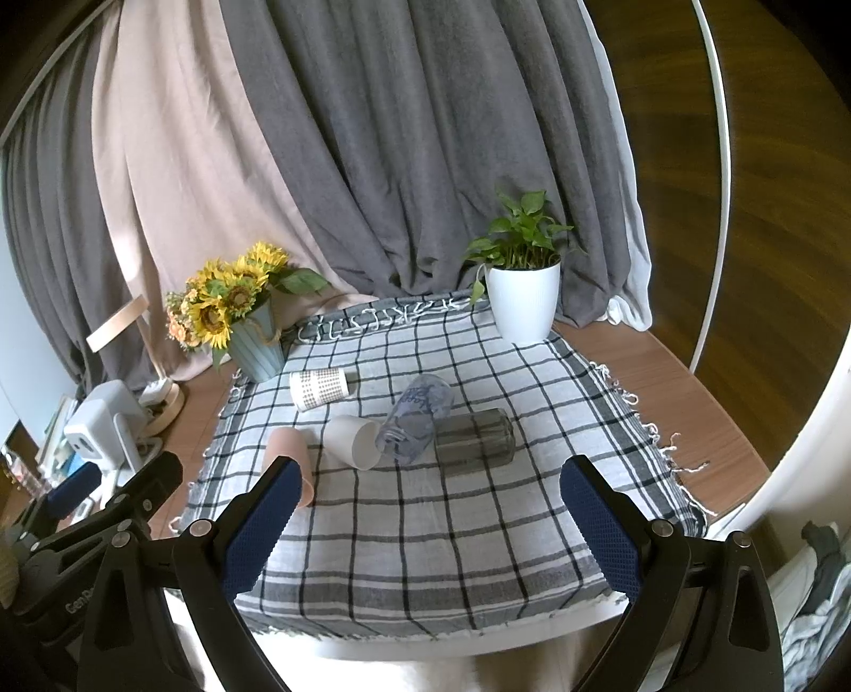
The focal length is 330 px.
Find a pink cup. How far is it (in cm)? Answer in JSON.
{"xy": [285, 441], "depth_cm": 40.4}
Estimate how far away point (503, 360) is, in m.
0.565
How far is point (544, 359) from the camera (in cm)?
54.7
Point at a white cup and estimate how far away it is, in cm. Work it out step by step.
Position in the image: (350, 436)
Opposite edges: (347, 464), (358, 416)
Span in the image = √((358 − 347)² + (464 − 416)²) = 49 px
True span ≈ 6.2 cm
Depth = focal length × true span ÷ span in the image = 330 × 6.2 ÷ 49 = 41.8 cm
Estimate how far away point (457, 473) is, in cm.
39.7
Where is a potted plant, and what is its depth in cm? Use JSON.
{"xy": [518, 255], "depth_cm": 51.5}
